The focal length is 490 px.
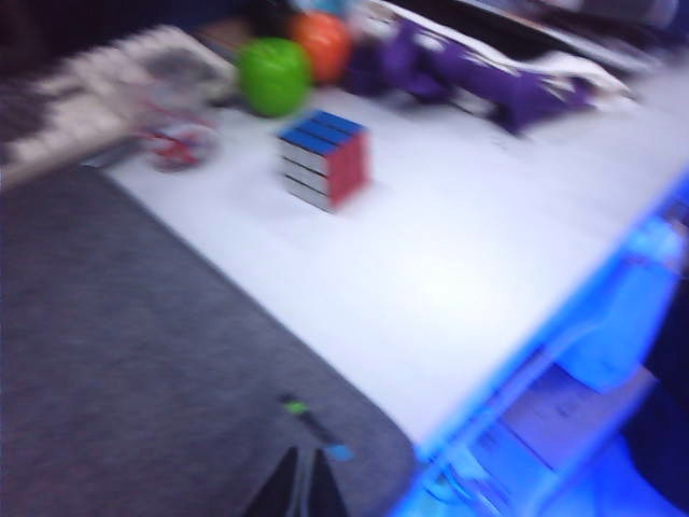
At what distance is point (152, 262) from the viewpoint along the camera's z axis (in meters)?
0.35

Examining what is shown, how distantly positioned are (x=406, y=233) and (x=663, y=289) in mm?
392

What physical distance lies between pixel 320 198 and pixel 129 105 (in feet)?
0.63

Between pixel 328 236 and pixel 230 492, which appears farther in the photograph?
pixel 328 236

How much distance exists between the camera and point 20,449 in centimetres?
25.0

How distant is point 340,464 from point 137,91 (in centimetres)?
35.8

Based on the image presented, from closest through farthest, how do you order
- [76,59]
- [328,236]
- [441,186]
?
[328,236] < [441,186] < [76,59]

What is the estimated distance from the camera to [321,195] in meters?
0.41

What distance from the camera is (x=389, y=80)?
511 millimetres

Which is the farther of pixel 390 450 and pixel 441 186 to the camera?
pixel 441 186

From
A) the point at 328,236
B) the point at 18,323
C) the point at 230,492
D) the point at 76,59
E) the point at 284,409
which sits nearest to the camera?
the point at 230,492

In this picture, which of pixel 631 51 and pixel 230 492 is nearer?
pixel 230 492

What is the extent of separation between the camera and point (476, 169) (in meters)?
0.46

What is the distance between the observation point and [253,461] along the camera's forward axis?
0.24 metres

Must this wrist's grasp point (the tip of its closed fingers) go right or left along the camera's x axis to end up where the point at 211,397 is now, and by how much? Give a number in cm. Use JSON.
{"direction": "left", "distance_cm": 6.8}

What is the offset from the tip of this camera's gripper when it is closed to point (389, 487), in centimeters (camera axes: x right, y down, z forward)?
(2.6, 6.6, 13.0)

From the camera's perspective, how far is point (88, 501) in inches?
8.98

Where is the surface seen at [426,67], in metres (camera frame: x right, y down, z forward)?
(0.077, -0.201, 0.513)

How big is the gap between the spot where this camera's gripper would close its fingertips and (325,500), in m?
0.02

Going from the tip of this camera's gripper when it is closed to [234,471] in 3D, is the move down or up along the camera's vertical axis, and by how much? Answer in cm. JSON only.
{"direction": "down", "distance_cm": 6.3}

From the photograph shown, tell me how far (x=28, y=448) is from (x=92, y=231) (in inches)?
7.06

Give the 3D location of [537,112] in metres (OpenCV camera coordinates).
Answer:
(0.182, -0.146, 0.486)

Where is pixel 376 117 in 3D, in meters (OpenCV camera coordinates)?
(0.025, -0.156, 0.539)

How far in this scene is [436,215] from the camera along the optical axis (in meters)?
0.41

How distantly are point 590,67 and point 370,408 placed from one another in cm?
43.5

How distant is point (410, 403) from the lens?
0.29m

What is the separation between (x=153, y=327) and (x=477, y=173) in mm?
307
